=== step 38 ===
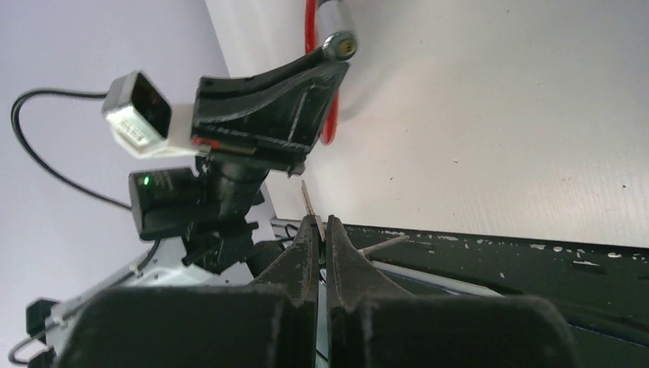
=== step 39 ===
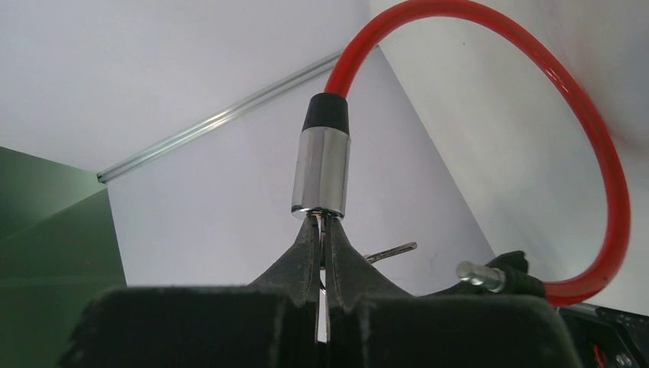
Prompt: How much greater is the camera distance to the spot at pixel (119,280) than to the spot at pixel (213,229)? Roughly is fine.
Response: 123 centimetres.

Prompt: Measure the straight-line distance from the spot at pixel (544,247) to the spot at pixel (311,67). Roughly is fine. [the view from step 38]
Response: 22 centimetres.

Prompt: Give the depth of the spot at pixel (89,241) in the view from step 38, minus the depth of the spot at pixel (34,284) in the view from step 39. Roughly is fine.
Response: -153 centimetres.

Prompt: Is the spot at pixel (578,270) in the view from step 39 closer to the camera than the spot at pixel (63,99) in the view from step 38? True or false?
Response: True.

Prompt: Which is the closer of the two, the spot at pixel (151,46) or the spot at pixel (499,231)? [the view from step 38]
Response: The spot at pixel (499,231).

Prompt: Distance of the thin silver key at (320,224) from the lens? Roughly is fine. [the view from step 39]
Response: 13 centimetres.

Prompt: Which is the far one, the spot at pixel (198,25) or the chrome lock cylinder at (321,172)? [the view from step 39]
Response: The spot at pixel (198,25).

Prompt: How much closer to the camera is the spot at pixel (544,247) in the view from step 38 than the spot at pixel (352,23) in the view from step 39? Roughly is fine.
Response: 61 centimetres.

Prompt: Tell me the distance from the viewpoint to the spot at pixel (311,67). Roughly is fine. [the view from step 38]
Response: 26 centimetres.

